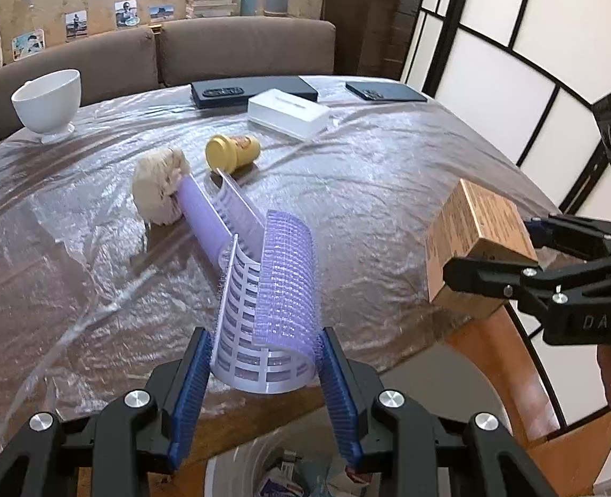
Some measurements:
Tell me the distance from the viewpoint to the crumpled beige tissue at x=159, y=185. Answer in a sentence.
Measured from the camera, the crumpled beige tissue at x=159, y=185 is 7.6 inches away.
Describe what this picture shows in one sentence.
Black robot grippers reach over a plastic-covered table, one around a mesh-covered purple cylinder and another at a cardboard box, with a white bowl, a yellow container and several boxes or cases on the table.
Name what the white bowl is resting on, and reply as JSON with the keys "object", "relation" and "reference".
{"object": "white bowl", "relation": "on", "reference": "table with a shiny plastic cover"}
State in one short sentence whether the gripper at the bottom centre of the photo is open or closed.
The gripper is open, with its two fingers spread apart.
If I'm looking through this camera, how far away is the small yellow tub at x=233, y=153? Answer in a sentence.
Seen from the camera, the small yellow tub at x=233, y=153 lies at a depth of 10.0 inches.
